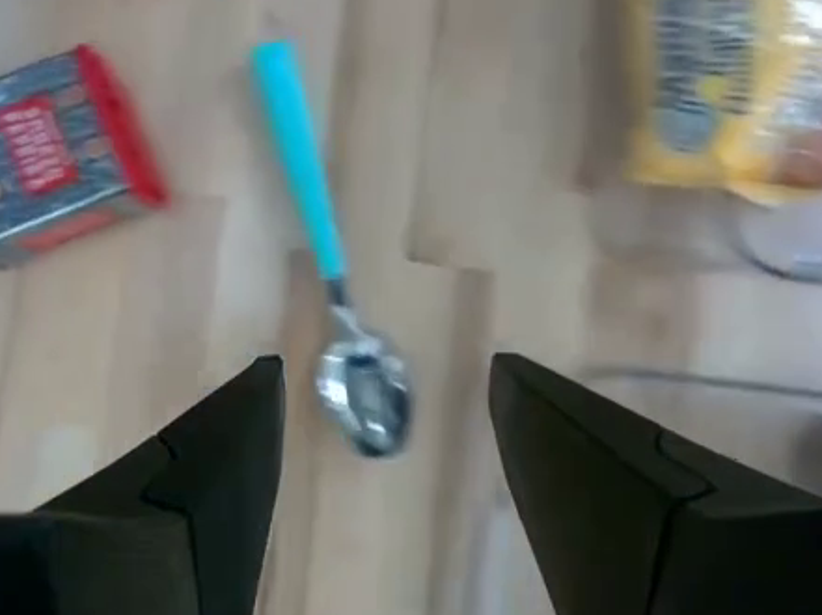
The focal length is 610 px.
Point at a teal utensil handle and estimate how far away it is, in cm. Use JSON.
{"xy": [274, 58], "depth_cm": 27.3}
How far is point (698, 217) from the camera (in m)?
0.30
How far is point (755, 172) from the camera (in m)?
0.26
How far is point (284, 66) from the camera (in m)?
0.27
